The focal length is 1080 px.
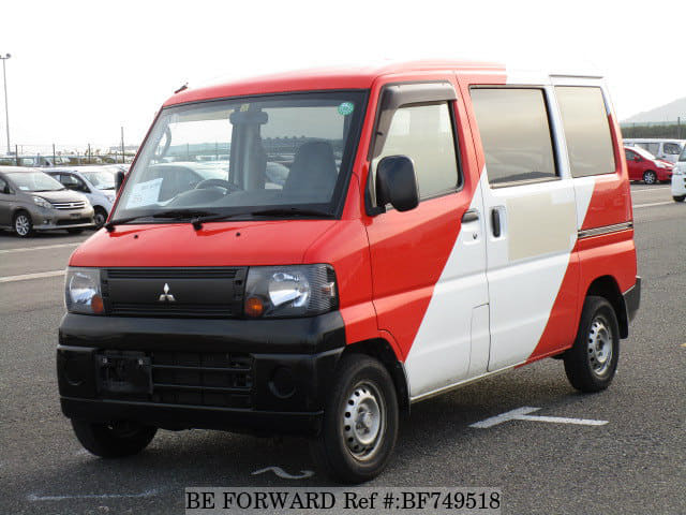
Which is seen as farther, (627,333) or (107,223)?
(627,333)

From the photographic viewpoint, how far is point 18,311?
456 inches

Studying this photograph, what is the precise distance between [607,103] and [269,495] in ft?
13.0

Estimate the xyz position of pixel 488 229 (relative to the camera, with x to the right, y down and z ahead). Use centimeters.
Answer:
(80, -16, 591)

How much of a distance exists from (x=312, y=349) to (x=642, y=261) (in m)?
11.4

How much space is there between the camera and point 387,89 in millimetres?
5438

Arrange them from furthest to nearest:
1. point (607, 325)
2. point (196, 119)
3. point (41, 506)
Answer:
point (607, 325) > point (196, 119) > point (41, 506)

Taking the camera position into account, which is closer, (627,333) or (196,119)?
(196,119)

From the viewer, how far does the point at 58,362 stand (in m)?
5.34

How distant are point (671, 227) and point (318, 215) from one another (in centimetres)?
1731

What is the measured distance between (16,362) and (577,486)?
519 cm

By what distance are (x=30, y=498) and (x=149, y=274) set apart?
1.19 m

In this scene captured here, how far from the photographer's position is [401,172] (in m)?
5.07

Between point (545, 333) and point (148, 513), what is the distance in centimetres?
279

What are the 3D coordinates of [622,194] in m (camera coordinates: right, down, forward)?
(1.91, -0.43, 7.34)

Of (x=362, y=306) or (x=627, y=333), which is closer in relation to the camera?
(x=362, y=306)

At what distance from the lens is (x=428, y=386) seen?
5523 mm

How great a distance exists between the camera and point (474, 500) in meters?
4.83

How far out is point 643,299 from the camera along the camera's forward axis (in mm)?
11320

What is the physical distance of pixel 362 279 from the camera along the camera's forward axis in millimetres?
5008

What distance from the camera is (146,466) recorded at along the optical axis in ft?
18.3

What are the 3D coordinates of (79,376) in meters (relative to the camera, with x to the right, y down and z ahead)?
(-1.28, 0.58, 5.24)

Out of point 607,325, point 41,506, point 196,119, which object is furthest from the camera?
point 607,325
